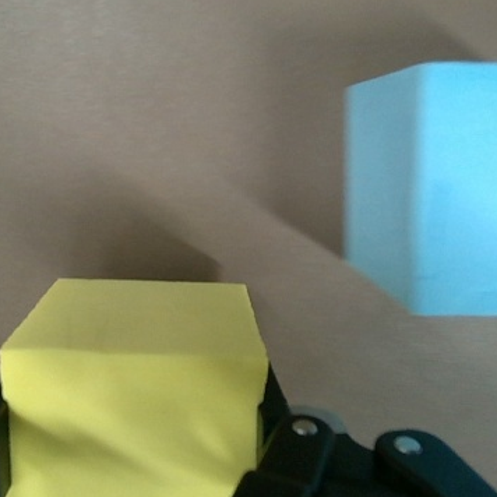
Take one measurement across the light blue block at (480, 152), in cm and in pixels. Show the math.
True size ≈ 6.1 cm
Opposite edges: (480, 63), (480, 314)
Size in the image = 314 − 63 = 251 px
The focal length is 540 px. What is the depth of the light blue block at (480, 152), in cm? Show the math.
Distance = focal length × true size / size in the image = 540 × 6.1 / 251 = 13.1 cm
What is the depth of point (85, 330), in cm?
13.2
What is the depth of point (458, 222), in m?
0.129
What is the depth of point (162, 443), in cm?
12.3
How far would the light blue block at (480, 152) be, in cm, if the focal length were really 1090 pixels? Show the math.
Distance = focal length × true size / size in the image = 1090 × 6.1 / 251 = 26.5 cm
